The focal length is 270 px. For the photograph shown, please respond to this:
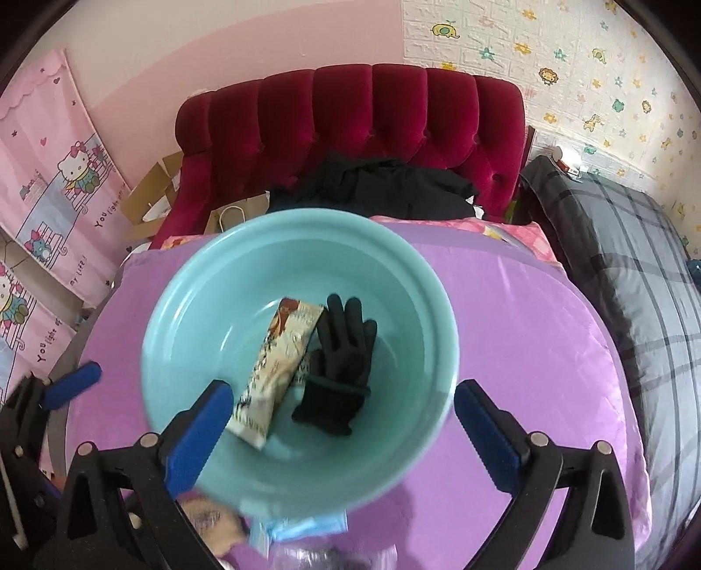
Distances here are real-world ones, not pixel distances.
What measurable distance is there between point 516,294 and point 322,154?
74.5cm

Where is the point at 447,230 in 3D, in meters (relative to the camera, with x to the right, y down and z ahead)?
(0.144, -0.105, 0.354)

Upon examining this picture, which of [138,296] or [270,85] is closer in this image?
[138,296]

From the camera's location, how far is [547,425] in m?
0.205

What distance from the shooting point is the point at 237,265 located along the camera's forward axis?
0.270 m

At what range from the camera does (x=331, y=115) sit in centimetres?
69.0

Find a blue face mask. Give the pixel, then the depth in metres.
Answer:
[302, 528], 0.171 metres

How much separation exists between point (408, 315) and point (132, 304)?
40.5 centimetres

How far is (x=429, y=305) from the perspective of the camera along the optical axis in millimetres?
205

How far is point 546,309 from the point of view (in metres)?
0.269

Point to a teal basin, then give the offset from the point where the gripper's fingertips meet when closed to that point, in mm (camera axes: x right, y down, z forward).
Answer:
(184, 315), offset (-164, -25, 110)

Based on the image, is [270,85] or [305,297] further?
[270,85]

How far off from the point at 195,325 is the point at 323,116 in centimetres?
75.9

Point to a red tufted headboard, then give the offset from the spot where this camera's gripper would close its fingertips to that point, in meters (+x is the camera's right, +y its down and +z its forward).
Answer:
[350, 126], offset (0.015, -0.590, 0.583)

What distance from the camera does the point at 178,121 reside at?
0.665 m

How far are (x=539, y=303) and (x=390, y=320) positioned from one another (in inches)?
7.86

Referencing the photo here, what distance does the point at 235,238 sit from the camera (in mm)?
258

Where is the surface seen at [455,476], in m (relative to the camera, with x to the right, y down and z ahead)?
(0.104, 0.163, 0.202)

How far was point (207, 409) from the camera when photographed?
0.087m

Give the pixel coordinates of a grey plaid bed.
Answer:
(635, 271)

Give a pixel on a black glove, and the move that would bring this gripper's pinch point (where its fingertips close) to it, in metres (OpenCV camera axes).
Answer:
(341, 359), offset (-0.004, 0.013, 0.110)

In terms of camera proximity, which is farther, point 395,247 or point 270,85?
point 270,85
